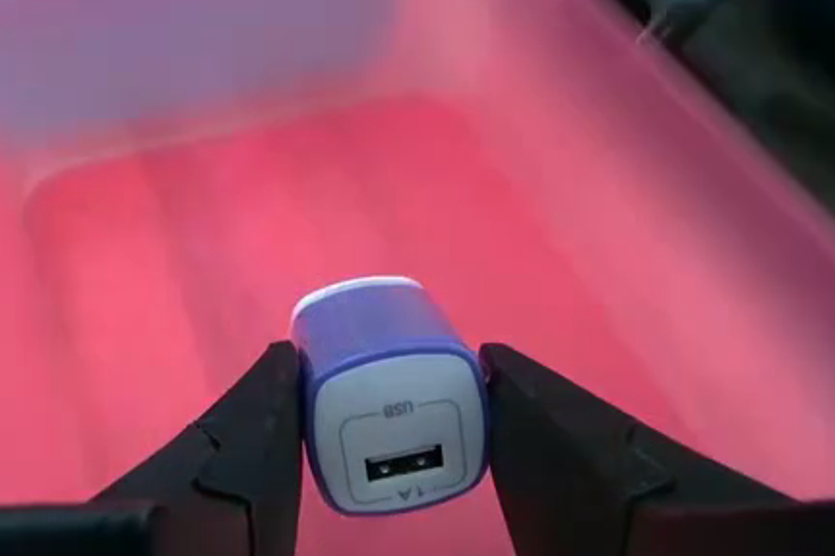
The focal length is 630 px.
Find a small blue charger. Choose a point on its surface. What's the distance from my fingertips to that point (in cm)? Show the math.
Where the fingertips would meet: pixel (388, 366), depth: about 11.0 cm
Small blue charger: pixel (384, 409), depth: about 9.3 cm
Ahead = object depth - fingertip depth = 9.3 - 11.0 = -1.7 cm
Right of the fingertips: about -0.2 cm
Down from the fingertips: about 0.4 cm
Total distance = sqrt(ahead^2 + right^2 + down^2) = sqrt((-1.7)^2 + (-0.2)^2 + 0.4^2) = 1.8 cm
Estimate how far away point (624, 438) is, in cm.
7.0
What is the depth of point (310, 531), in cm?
15.9
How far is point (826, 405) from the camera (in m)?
0.15
